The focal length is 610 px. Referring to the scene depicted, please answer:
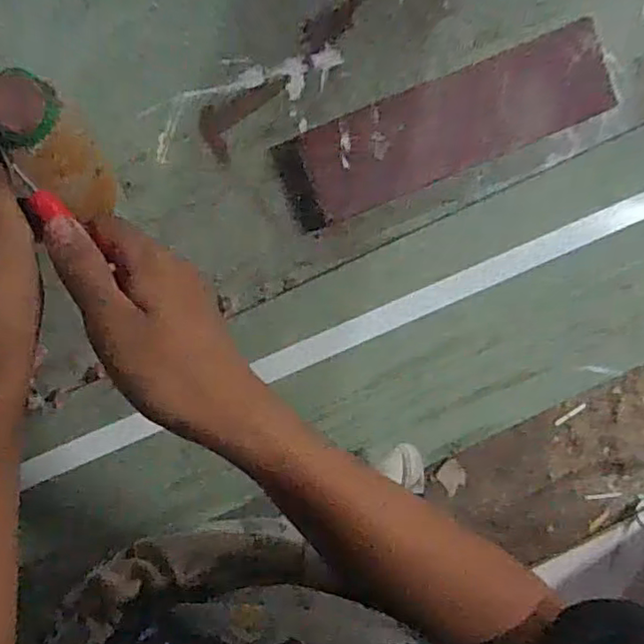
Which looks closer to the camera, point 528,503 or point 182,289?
point 182,289

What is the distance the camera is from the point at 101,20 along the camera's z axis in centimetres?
49.4

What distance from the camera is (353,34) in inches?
21.15

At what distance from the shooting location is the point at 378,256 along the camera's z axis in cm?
52.2

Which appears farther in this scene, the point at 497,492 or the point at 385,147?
the point at 497,492

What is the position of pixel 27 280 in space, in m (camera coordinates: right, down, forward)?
(-0.141, -0.019, 0.282)

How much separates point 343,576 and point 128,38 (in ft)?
1.401

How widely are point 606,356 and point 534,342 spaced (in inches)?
2.33

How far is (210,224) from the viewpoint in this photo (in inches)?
19.84

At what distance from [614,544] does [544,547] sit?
170 mm

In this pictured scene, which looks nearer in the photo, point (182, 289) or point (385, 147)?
point (182, 289)

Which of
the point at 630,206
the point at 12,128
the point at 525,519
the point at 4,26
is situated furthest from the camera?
the point at 525,519

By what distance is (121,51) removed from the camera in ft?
1.626

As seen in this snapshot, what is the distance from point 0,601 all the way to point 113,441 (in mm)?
184

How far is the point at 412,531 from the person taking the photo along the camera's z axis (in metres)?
0.326

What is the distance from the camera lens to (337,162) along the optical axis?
0.512 meters

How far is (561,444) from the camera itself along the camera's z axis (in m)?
1.497

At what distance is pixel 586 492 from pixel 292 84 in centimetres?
129.5

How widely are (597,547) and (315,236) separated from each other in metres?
1.286

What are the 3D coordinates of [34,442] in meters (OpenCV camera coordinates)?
(-0.228, 0.095, 0.447)

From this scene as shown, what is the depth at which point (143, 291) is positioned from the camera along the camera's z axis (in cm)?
28.6

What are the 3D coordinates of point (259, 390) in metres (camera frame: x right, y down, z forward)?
(-0.032, 0.035, 0.300)

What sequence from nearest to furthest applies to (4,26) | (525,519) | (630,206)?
(4,26) < (630,206) < (525,519)
